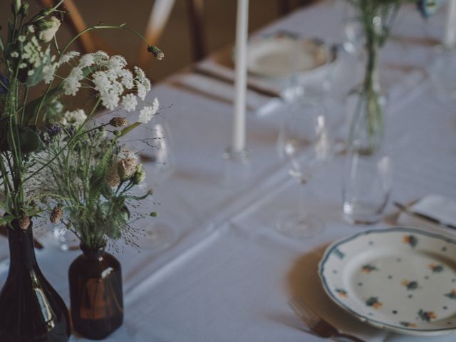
Operator: check: width of the wine glass at x=303, y=161 < 0.1 m?
Robot: yes
Operator: Quick check: width of the clear glass tumbler at x=366, y=187?
Robot: 0.07 m
Operator: Does a 0.03 m opening suffice to grasp the amber glass vase at x=95, y=293 across its width?
Robot: no
Operator: Which one is less deep in the scene, the amber glass vase at x=95, y=293 or the clear glass tumbler at x=366, y=187?
Robot: the amber glass vase
Operator: Estimate the distance from the camera to the wine glass at x=303, y=161.
Robot: 1.47 m
